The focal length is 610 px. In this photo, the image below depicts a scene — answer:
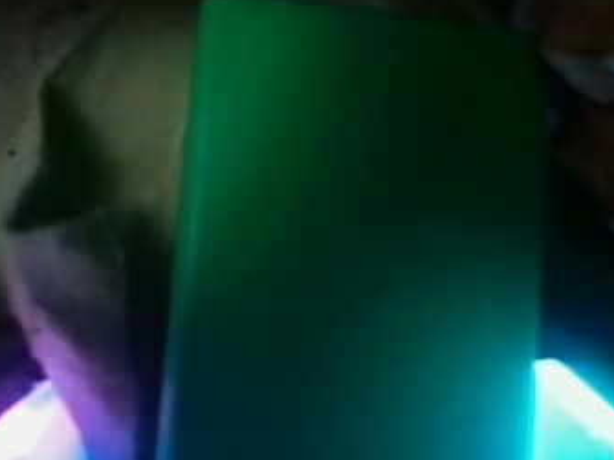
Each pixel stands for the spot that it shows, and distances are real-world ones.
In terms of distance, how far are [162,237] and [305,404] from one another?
2.2cm

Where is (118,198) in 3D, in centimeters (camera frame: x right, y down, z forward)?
(-2.0, -0.3, 6.3)

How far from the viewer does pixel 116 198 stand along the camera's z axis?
0.206ft

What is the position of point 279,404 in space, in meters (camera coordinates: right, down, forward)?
(-0.003, 0.016, 0.058)

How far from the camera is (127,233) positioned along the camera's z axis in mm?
63

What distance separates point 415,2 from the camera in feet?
0.201

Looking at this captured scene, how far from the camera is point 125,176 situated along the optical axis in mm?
62

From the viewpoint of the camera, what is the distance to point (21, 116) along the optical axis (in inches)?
2.37

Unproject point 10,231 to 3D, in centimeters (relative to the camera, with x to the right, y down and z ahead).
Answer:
(-3.1, 0.0, 6.1)

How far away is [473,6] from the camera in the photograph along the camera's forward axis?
0.061 metres

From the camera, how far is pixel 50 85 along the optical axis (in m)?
0.060

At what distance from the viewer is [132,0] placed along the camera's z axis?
0.059 m

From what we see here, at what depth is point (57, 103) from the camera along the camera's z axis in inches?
2.38
